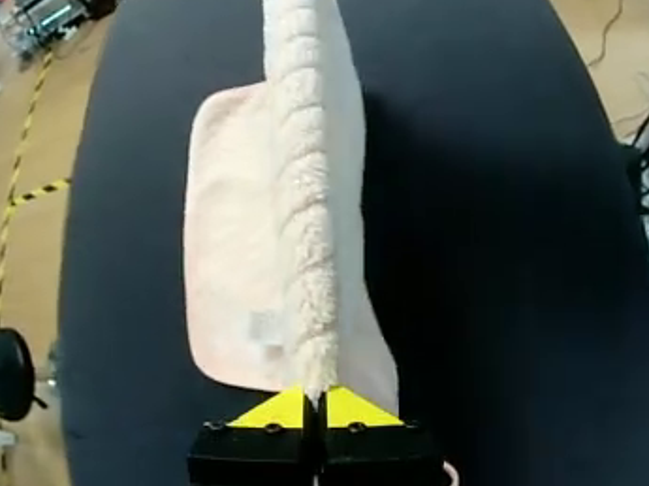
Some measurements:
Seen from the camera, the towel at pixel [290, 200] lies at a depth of 12.2cm.
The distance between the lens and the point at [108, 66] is 51.3cm.
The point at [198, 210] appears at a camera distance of 40.4cm.
